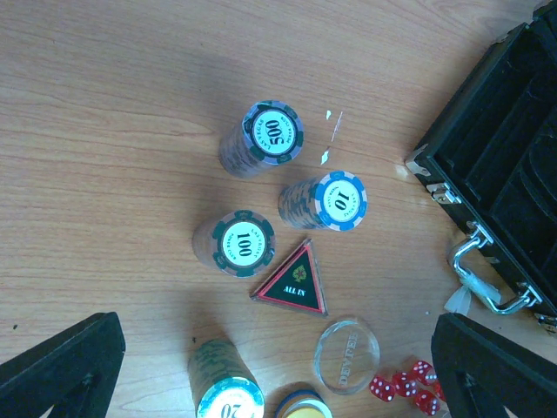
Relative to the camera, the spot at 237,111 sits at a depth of 27 centimeters.
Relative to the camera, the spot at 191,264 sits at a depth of 25 centimeters.
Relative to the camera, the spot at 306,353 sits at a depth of 29 centimeters.
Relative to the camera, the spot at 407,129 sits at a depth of 33 centimeters.
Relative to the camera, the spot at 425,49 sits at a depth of 34 centimeters.
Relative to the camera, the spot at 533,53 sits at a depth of 36 centimeters.
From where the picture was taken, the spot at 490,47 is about 37 centimeters away.
